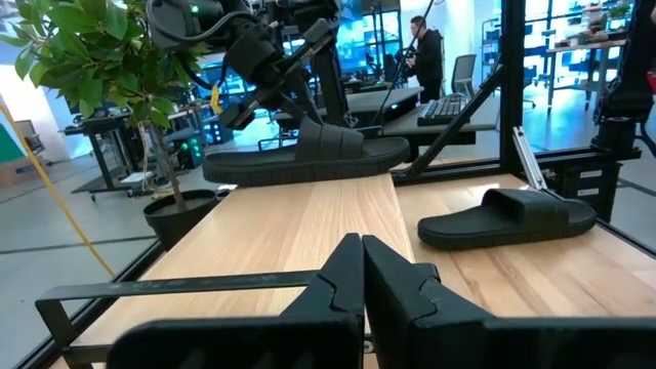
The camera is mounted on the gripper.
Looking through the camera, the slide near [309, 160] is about 409mm away.
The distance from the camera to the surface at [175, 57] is 434mm.
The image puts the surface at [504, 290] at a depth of 390mm.
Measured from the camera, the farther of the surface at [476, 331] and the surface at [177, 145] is the surface at [177, 145].
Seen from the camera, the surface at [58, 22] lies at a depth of 366mm.
